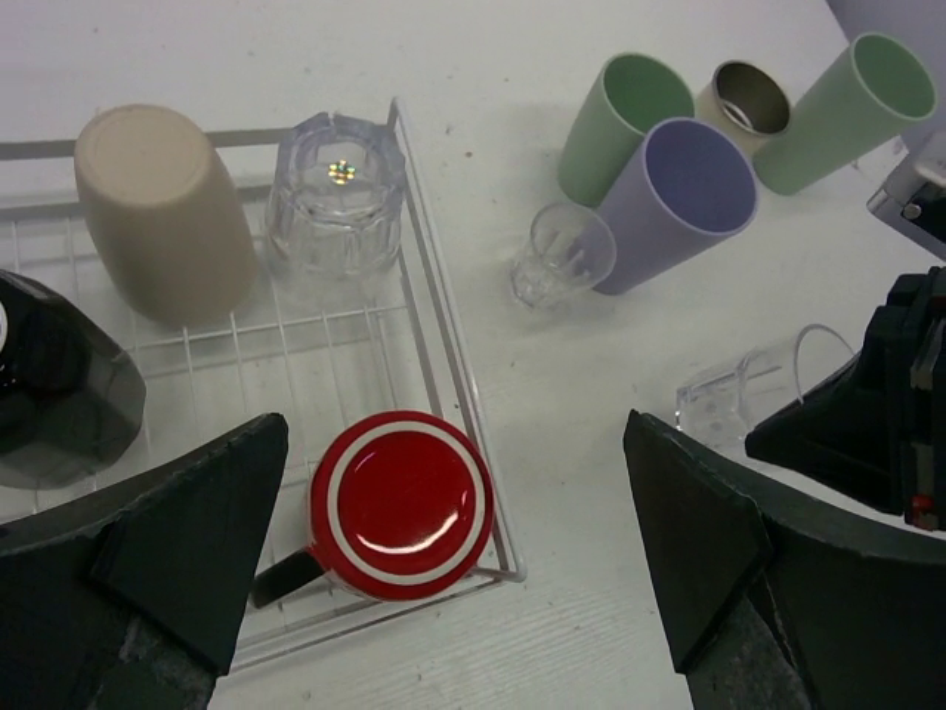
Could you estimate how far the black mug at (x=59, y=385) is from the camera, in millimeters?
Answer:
About 217 mm
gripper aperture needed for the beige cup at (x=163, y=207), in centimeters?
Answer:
About 6.6 cm
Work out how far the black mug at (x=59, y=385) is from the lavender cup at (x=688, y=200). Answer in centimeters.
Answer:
About 39.2 cm
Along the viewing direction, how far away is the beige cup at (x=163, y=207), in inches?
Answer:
About 9.3 in
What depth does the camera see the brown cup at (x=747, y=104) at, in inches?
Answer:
About 19.9 in
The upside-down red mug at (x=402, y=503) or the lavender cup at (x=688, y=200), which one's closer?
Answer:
The upside-down red mug
